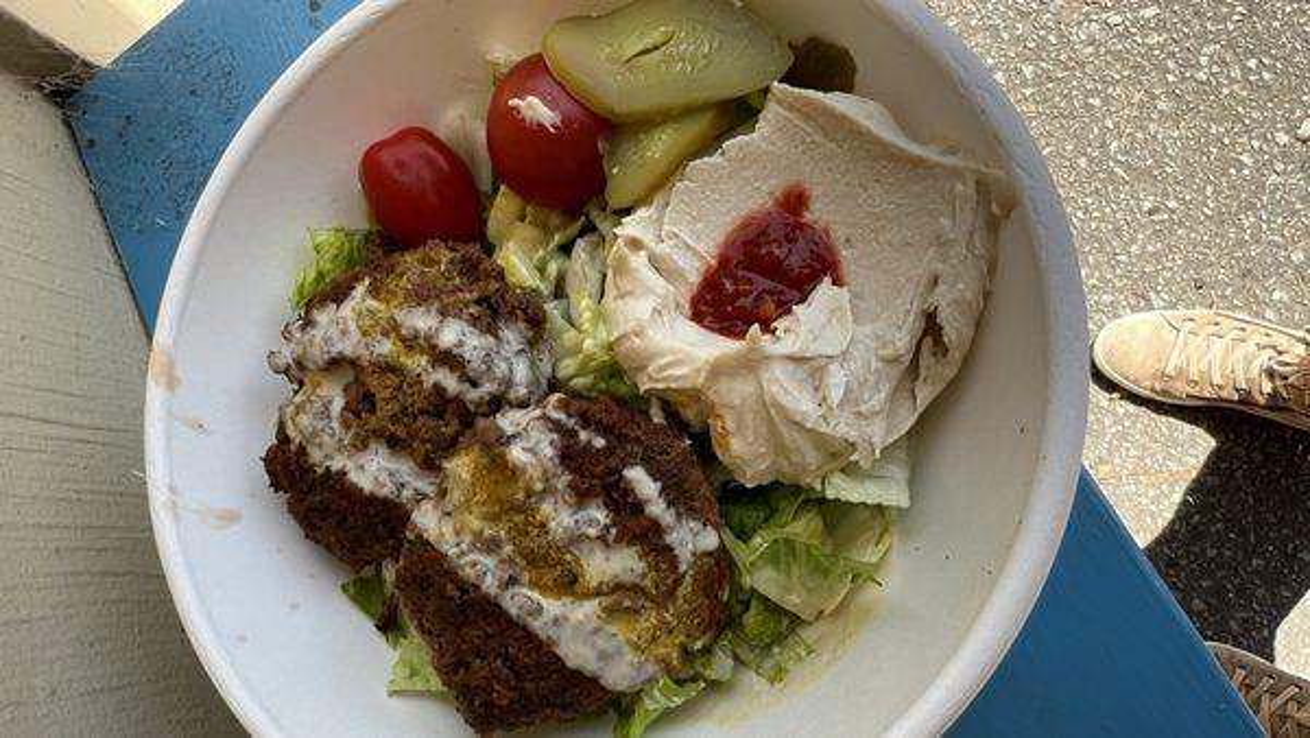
Q1. is the falafel patty at (562, 562) over 12 centimetres wide
Return a boolean.
A1. False

Q2. To pick up the hummus scoop, how wide is it across?
A2. Roughly 7.0 centimetres.

Q3. Give the depth of the pickle slice at (658, 151) relative to the camera.
A3. Roughly 35.0 centimetres.

